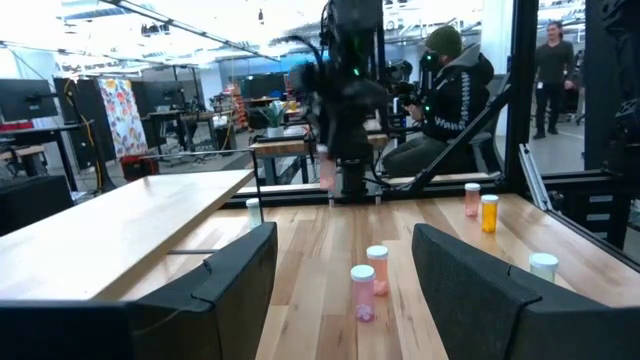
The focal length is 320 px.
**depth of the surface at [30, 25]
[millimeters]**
approximately 4000 mm

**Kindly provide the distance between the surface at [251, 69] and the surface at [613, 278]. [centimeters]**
approximately 460.7 cm

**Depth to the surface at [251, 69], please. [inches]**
approximately 176.1 in

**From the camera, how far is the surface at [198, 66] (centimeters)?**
approximately 444.2 cm

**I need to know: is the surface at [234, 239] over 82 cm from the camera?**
nope

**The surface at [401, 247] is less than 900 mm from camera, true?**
yep

